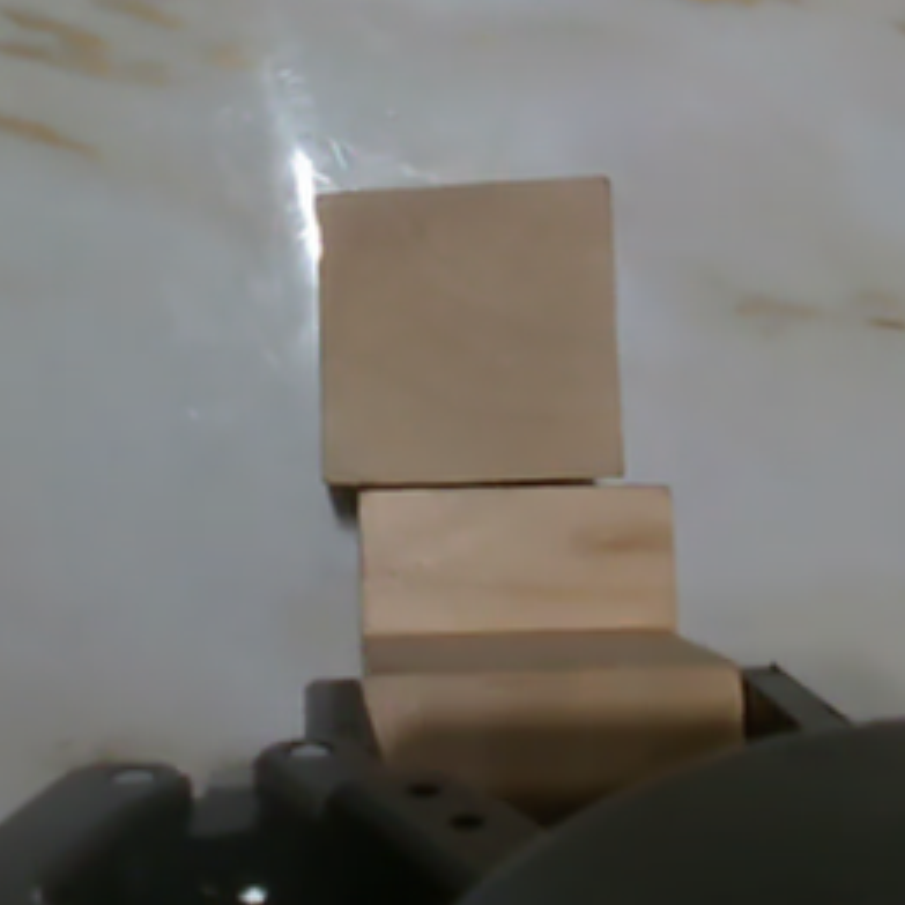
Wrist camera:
To fit around the block at [473, 386], the fingers should spread 4.6 cm.
